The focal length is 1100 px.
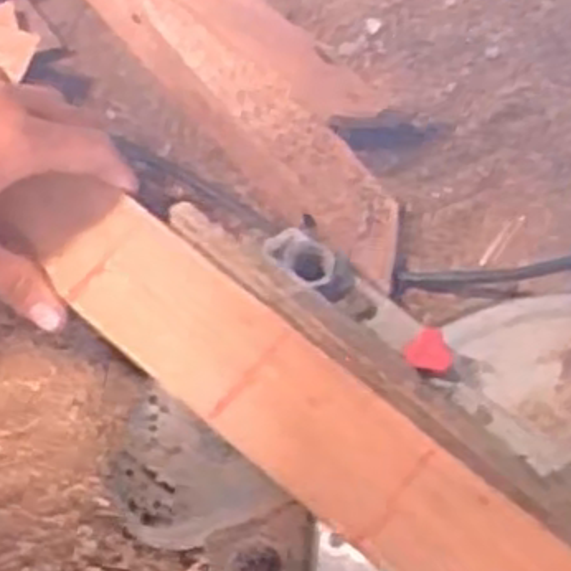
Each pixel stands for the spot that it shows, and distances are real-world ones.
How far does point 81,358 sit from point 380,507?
6.29 inches

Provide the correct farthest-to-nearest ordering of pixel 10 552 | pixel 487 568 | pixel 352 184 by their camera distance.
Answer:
pixel 352 184 → pixel 10 552 → pixel 487 568

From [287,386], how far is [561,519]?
115mm

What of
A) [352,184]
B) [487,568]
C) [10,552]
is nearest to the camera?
[487,568]

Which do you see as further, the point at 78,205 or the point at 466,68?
the point at 466,68

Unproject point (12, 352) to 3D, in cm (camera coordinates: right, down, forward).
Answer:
(-13.1, 3.2, 51.7)

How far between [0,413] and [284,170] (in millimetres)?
181

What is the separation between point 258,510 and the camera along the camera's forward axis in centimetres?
45.9

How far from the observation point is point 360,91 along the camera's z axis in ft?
1.779

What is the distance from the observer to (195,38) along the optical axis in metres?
0.559

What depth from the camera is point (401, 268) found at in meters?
0.545

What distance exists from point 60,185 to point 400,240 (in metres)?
0.176

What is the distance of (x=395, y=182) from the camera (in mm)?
555

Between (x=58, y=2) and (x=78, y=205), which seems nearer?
(x=78, y=205)

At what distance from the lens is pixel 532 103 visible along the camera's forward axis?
1.900ft

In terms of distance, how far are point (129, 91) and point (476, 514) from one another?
0.918 ft

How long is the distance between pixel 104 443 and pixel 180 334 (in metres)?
0.077

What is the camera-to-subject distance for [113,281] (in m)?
0.466

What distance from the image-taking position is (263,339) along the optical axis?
0.459m

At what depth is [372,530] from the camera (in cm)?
44.3

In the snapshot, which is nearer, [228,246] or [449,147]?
[228,246]

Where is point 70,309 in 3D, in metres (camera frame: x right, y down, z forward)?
(-0.092, 0.010, 0.465)

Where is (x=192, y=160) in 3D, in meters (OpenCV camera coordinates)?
(-0.048, -0.064, 0.559)
